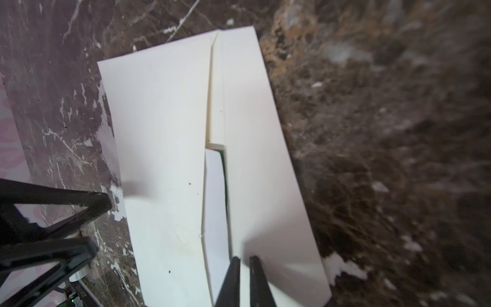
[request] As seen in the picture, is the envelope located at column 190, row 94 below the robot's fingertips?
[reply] No
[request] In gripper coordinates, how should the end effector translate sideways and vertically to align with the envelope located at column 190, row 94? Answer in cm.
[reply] Left by 2.9 centimetres; up by 7.2 centimetres
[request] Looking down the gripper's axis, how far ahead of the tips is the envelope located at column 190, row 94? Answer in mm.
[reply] 40 millimetres
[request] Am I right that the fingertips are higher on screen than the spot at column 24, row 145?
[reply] No
